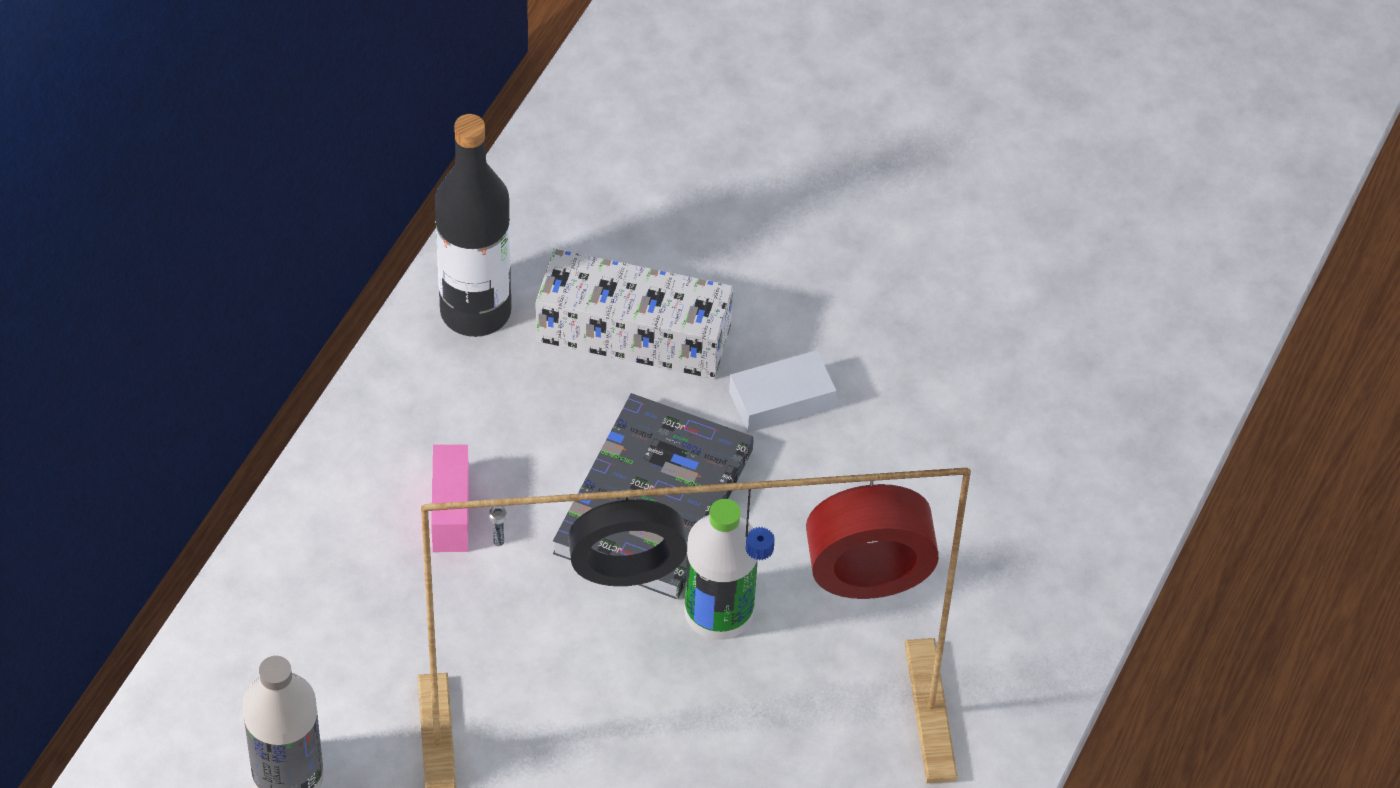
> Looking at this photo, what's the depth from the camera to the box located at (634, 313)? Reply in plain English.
The range from the camera to the box located at (634, 313) is 386 cm.
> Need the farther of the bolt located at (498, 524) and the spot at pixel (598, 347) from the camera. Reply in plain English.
In terms of distance to the camera, between the bolt located at (498, 524) and the spot at pixel (598, 347) the larger belongs to the spot at pixel (598, 347).
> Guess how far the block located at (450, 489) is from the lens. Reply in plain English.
The camera's distance to the block located at (450, 489) comes out to 375 cm.
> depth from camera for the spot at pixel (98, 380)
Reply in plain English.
The z-distance from the camera to the spot at pixel (98, 380) is 423 cm.
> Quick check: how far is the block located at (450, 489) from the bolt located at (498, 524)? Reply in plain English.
Measured in 3D, the distance from the block located at (450, 489) to the bolt located at (498, 524) is 45 cm.
